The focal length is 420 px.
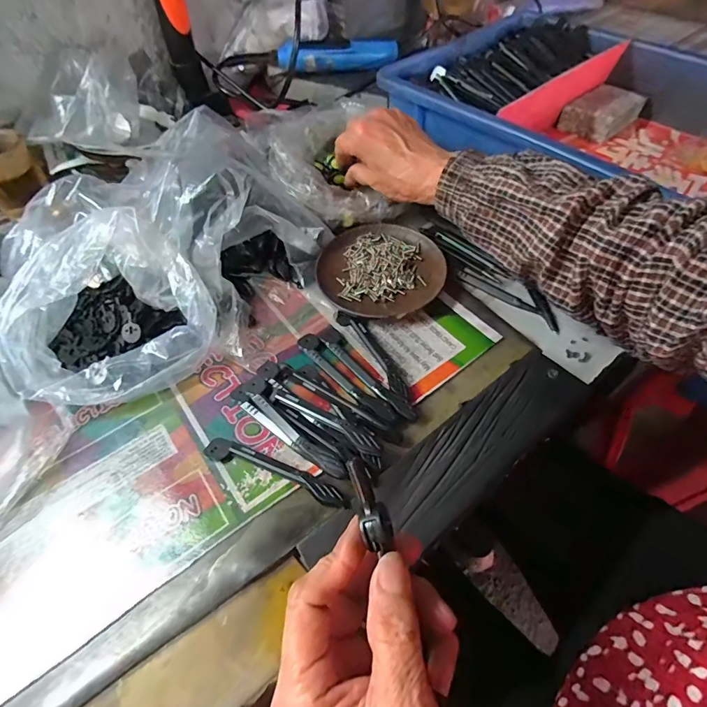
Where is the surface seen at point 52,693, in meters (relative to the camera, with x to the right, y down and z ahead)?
(-0.158, 0.178, 0.221)

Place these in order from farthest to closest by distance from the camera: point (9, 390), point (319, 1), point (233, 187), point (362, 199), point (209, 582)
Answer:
point (319, 1), point (362, 199), point (233, 187), point (9, 390), point (209, 582)

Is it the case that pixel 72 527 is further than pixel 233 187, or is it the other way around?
pixel 233 187

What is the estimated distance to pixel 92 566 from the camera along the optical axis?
25.8 cm

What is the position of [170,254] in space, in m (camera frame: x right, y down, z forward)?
(-0.141, -0.076, 0.325)

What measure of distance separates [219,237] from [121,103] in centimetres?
28.4

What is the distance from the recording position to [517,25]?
591mm

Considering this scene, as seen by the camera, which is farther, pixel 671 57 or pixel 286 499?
pixel 671 57

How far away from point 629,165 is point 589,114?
0.081 metres

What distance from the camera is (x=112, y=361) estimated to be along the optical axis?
31.8 centimetres

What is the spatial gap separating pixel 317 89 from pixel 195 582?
0.608 metres

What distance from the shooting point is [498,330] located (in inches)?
13.90

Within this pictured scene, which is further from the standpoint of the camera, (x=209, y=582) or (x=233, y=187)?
(x=233, y=187)

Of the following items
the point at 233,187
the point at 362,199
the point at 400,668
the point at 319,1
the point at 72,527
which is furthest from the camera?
the point at 319,1

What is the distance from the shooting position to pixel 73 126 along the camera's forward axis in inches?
17.71

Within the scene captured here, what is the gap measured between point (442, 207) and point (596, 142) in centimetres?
30.6

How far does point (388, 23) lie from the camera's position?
64.2 centimetres

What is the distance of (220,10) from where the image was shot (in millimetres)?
588

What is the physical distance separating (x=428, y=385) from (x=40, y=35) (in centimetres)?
58.6

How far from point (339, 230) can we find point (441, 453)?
250mm

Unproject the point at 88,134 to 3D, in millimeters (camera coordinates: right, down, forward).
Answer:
(-281, -232, 449)

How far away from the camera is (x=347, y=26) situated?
23.82 inches

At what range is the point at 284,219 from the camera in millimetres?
385
